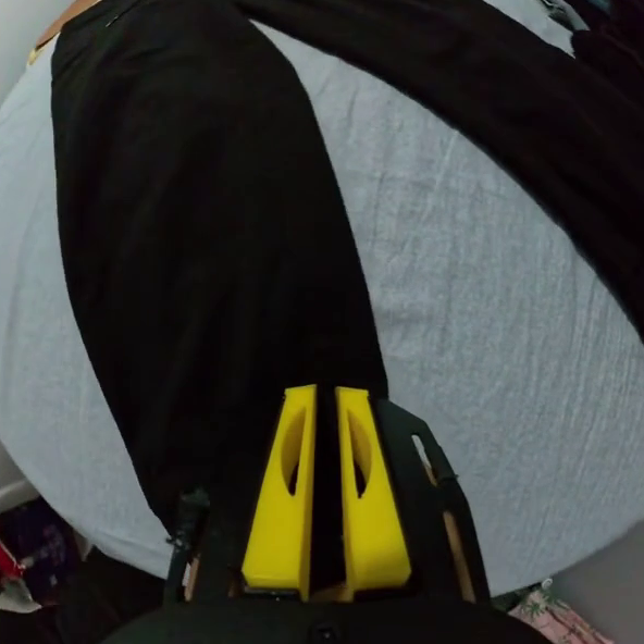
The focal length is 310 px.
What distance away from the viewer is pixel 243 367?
0.197 m

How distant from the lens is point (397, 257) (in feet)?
0.667

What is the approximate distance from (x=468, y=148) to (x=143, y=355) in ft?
0.955

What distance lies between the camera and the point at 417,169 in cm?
21.2

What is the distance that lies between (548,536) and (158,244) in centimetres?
38.9

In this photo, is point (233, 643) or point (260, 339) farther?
point (260, 339)

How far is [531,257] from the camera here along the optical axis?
197mm

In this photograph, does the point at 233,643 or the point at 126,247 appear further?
the point at 126,247

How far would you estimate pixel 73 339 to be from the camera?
213 mm

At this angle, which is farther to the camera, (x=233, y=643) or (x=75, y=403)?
(x=75, y=403)

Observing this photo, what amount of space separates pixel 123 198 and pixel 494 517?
1.273 feet

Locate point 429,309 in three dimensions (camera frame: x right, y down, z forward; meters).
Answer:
(0.070, -0.010, 0.197)

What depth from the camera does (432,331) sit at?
19.4cm

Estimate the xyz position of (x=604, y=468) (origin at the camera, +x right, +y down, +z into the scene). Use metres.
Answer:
(0.241, 0.104, 0.168)

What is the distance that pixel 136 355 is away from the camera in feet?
0.675

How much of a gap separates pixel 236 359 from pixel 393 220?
0.463ft

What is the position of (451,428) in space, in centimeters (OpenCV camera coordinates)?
(8.8, 6.7, 18.4)

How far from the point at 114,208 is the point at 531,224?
327mm

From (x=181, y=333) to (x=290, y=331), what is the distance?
0.255ft

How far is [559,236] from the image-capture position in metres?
0.197

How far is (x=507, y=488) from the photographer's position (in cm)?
17.4
